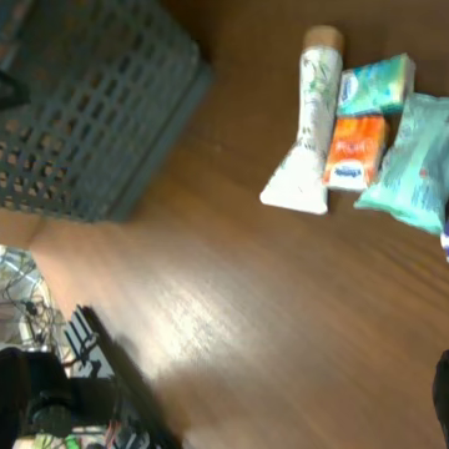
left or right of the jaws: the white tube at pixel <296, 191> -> Right.
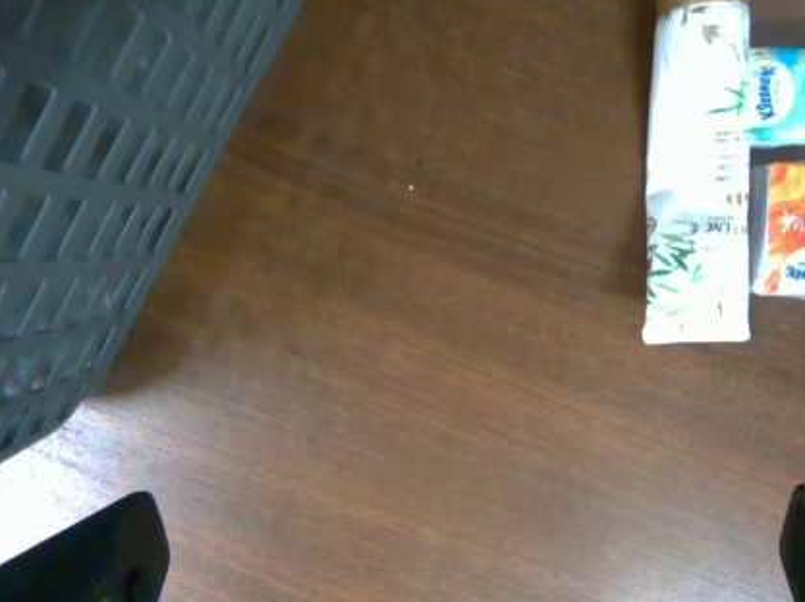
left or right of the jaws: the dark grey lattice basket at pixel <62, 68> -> Left.
